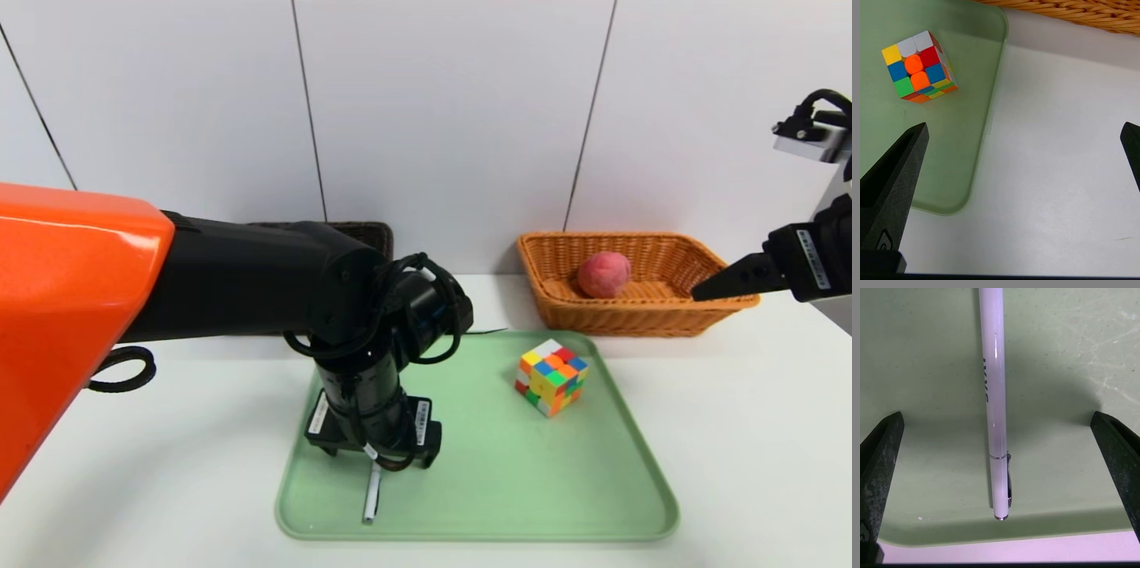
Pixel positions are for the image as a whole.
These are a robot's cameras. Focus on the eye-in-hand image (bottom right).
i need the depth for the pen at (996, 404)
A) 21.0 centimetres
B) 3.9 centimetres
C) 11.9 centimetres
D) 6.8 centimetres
C) 11.9 centimetres
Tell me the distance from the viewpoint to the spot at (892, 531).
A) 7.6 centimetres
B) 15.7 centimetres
B) 15.7 centimetres
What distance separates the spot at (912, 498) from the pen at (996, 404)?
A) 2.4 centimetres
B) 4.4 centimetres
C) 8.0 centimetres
C) 8.0 centimetres
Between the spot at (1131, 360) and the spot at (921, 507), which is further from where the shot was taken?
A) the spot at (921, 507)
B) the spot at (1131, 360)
A) the spot at (921, 507)
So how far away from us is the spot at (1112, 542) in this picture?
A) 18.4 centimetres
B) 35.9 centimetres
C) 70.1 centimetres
A) 18.4 centimetres
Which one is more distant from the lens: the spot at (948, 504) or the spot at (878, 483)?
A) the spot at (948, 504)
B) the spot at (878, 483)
A) the spot at (948, 504)
